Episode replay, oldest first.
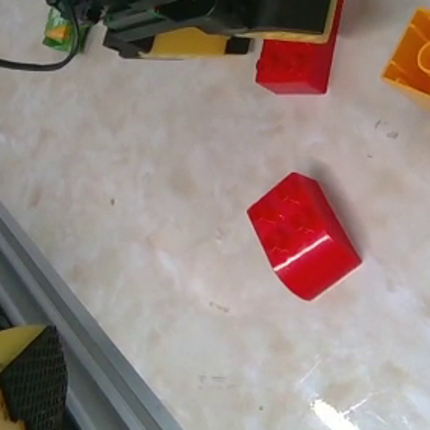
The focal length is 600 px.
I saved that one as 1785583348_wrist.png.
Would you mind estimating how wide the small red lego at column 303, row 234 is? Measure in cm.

3.7

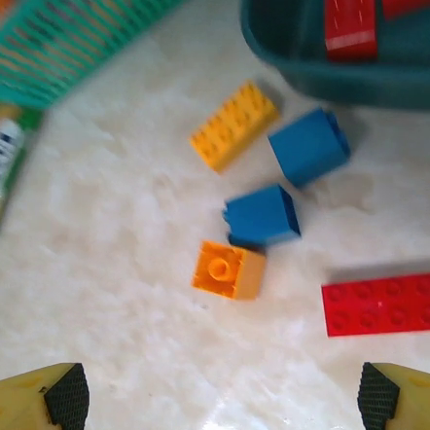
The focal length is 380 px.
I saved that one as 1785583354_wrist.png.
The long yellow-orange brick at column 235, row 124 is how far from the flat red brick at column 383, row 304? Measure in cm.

15.7

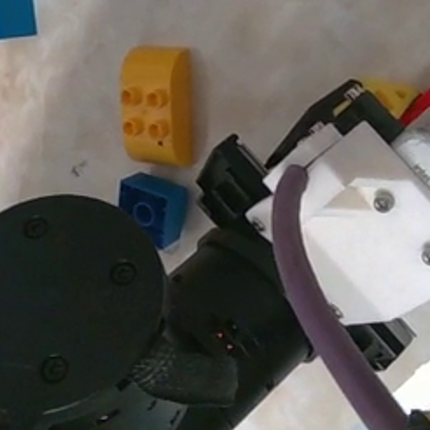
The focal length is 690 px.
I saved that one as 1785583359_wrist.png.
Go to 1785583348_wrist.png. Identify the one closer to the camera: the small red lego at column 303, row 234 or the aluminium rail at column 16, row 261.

small red lego

